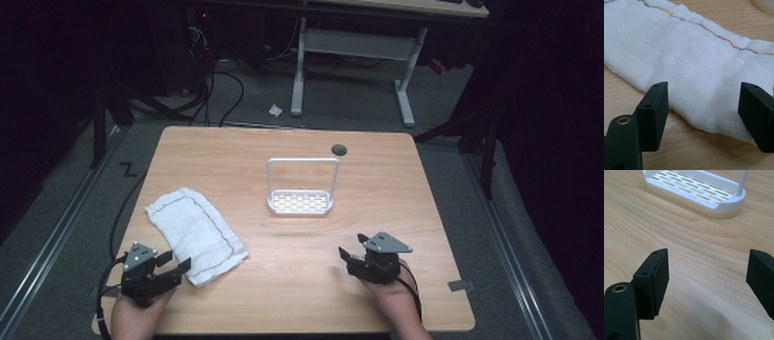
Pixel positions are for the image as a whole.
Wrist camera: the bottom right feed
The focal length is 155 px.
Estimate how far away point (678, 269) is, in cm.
15.5
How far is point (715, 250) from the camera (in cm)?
17.2
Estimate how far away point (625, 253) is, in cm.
16.5
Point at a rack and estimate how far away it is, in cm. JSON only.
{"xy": [698, 191], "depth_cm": 22.7}
